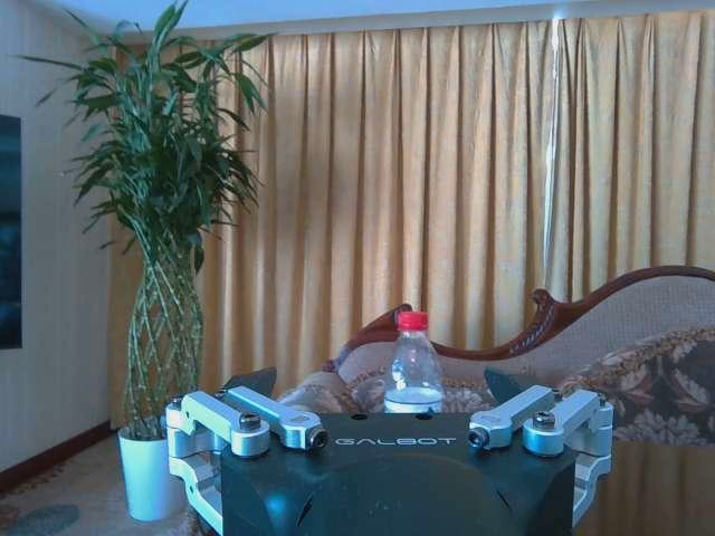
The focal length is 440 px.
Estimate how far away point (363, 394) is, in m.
1.609
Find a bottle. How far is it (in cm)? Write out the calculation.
Location: (415, 364)
Opposite edges: (392, 363), (439, 363)
Size in pixels = 439 - 392 = 47 px
Actual size ≈ 5.2 cm
Depth = focal length * actual size / size in pixels = 440 * 5.2 / 47 = 48.7 cm
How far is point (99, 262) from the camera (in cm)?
258.2
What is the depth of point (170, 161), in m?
1.782
